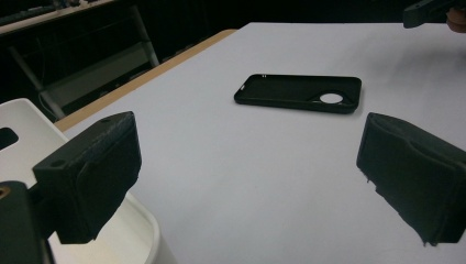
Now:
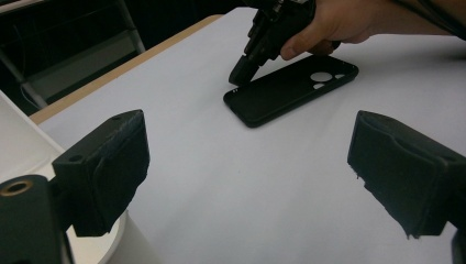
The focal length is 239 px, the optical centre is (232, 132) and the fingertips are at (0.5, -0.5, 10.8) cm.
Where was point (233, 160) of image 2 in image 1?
[244, 164]
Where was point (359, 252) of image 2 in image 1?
[372, 262]
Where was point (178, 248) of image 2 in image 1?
[192, 251]
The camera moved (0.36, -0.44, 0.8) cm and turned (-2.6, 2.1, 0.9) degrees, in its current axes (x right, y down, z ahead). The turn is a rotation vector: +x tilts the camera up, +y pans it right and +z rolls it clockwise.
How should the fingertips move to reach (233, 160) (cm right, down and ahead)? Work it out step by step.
Same point in image 1: (244, 164)
Lens distortion: small
Without the rotation = (244, 164) rotated by (2.6, -2.1, -0.9) degrees = (236, 153)
Disparity in y = 153 - 160 = -7 px, too small to triangulate
Estimated depth ≈ 23.8 cm
Right of the camera = (x - centre x) · depth / focal length = (233 - 232) · 23.8 / 239 = 0.1 cm
Down from the camera = (y - centre y) · depth / focal length = (160 - 132) · 23.8 / 239 = 2.8 cm
Offset = (right, down, depth) - fingertips = (0.1, 2.8, 23.8) - (0.5, -0.5, 10.8) = (-0.4, 3.3, 13.0) cm
If I closed now, would that point be between the fingertips? no
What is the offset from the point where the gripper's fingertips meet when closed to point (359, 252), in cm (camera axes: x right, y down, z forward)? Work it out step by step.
Same point in image 1: (372, 262)
Lens distortion: small
Without the rotation = (372, 262) rotated by (2.6, -2.1, -0.9) degrees = (359, 244)
Disparity in y = 244 - 252 = -8 px, too small to triangulate
Estimated depth ≈ 15.8 cm
Right of the camera = (x - centre x) · depth / focal length = (359 - 232) · 15.8 / 239 = 8.4 cm
Down from the camera = (y - centre y) · depth / focal length = (252 - 132) · 15.8 / 239 = 7.9 cm
Offset = (right, down, depth) - fingertips = (8.4, 7.9, 15.8) - (0.5, -0.5, 10.8) = (7.9, 8.4, 5.0) cm
If I closed now, would that point be between the fingertips? no
